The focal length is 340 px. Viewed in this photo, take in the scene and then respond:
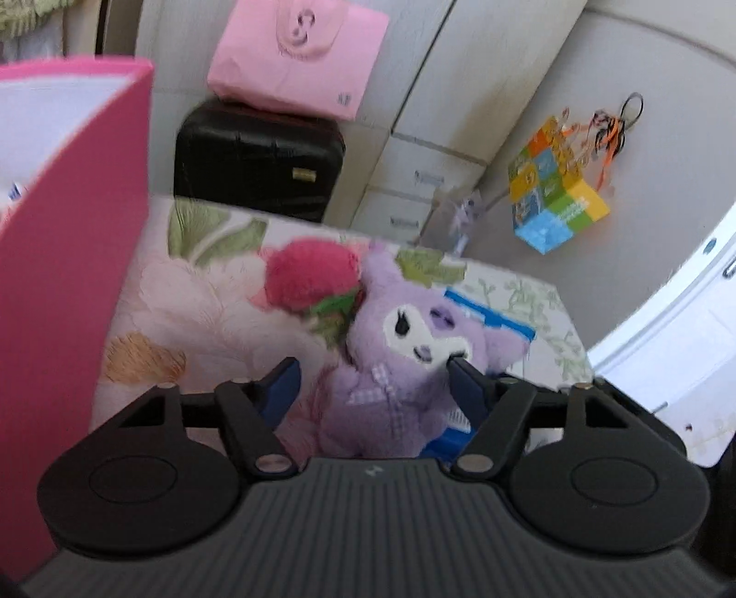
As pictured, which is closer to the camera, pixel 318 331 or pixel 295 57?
pixel 318 331

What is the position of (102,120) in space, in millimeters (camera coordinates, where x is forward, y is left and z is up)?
(92, 105, 64)

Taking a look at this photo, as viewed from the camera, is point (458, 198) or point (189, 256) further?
point (458, 198)

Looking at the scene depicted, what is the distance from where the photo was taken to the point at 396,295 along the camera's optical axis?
0.18 meters

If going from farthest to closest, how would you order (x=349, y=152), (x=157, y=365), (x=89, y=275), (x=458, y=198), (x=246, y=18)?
1. (x=458, y=198)
2. (x=349, y=152)
3. (x=246, y=18)
4. (x=157, y=365)
5. (x=89, y=275)

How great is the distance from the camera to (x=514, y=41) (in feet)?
2.16

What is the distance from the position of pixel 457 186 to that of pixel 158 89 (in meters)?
0.89

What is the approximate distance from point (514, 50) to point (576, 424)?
0.94m

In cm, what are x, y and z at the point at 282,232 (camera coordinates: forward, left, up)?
(24.3, 6.5, 3.7)

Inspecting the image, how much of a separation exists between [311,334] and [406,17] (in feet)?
2.48

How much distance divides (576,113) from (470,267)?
67.4 cm

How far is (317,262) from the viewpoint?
0.17 metres

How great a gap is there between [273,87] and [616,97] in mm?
744

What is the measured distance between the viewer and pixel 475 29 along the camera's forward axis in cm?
63.4

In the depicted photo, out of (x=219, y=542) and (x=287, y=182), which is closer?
(x=219, y=542)

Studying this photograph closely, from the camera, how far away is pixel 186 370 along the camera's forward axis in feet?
0.50

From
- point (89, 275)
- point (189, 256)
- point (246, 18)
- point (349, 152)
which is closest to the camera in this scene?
point (89, 275)

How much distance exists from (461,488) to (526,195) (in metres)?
0.73

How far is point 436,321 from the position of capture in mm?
171

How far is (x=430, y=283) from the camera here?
27.2 centimetres

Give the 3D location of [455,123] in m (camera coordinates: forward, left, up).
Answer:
(0.845, -0.230, 0.436)

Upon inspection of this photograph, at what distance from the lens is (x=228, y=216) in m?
0.23

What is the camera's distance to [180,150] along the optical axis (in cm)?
55.5
